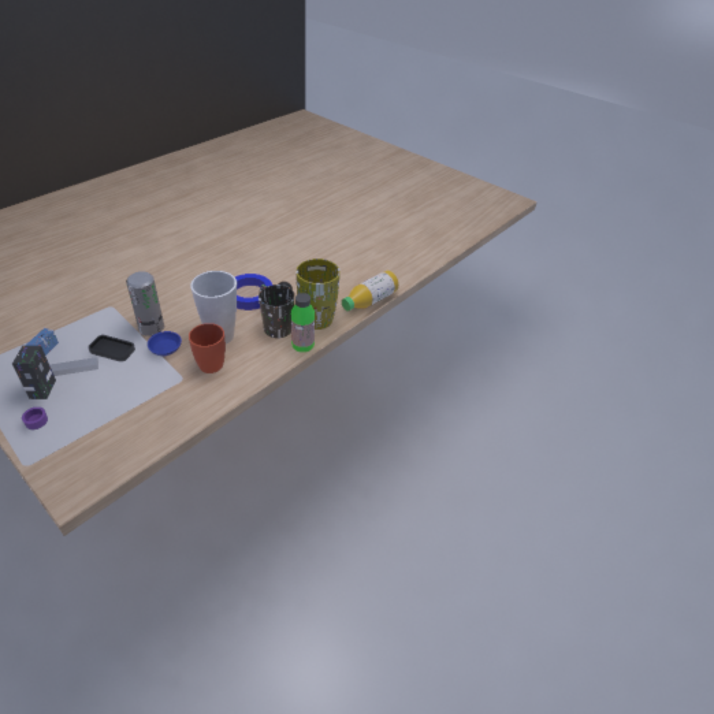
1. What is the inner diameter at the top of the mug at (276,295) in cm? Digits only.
7.1
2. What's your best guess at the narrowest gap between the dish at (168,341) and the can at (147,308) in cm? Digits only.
1.0
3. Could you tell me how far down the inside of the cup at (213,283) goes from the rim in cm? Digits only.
13.6
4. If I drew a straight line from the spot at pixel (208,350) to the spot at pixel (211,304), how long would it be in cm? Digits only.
9.1
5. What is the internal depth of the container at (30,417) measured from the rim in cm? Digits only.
1.4
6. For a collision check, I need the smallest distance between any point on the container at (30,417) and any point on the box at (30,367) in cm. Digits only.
3.3
